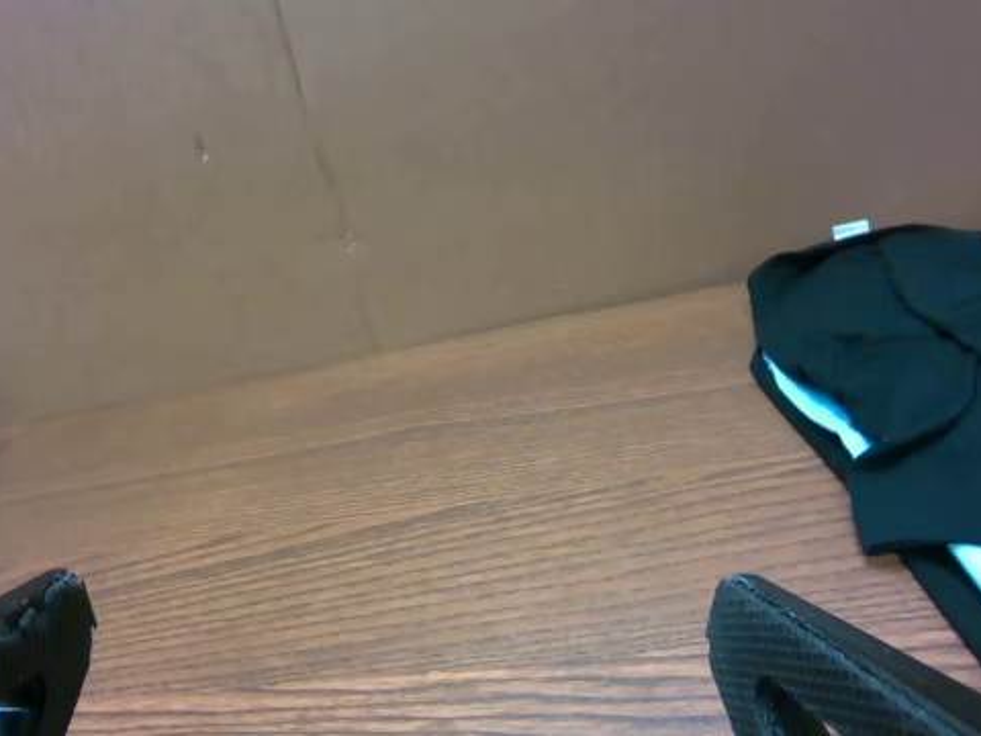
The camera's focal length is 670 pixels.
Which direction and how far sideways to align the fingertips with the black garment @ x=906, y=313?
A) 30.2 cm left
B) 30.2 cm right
B
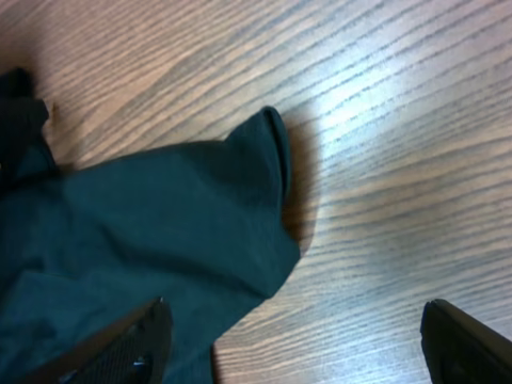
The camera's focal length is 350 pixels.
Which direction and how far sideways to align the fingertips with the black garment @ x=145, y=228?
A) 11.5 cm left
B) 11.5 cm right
A
